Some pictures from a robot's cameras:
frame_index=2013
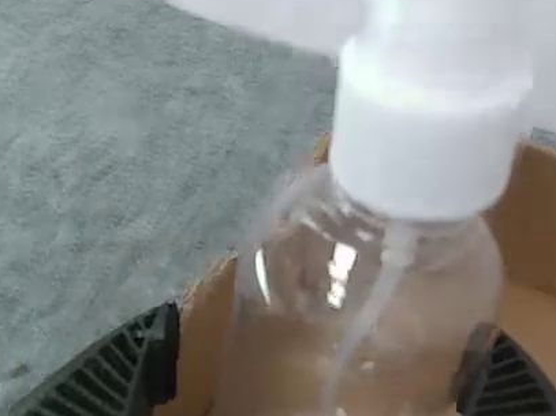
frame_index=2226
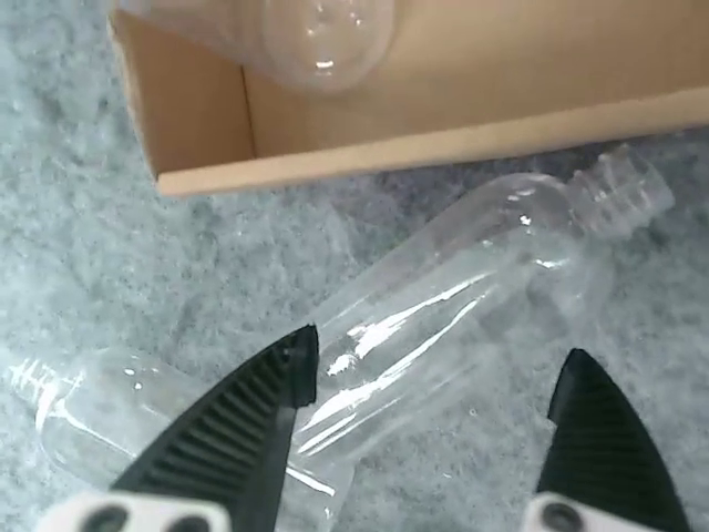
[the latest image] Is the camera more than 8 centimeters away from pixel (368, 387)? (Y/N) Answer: Y
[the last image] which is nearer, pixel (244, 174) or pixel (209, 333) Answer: Pixel (244, 174)
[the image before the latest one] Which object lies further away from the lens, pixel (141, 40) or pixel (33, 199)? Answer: Pixel (141, 40)
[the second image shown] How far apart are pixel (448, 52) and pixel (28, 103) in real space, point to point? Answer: 15 centimeters
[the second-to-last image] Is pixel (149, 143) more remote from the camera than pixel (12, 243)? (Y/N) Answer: Y
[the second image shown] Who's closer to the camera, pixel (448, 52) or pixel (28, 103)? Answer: Pixel (448, 52)
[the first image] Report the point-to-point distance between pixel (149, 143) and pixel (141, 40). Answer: 9 centimeters
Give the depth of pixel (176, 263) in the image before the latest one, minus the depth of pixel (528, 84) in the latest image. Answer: 7 centimeters
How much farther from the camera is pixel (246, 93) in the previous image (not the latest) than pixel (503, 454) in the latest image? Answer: 14 centimeters
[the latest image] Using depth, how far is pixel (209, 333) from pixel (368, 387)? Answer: 6 centimeters
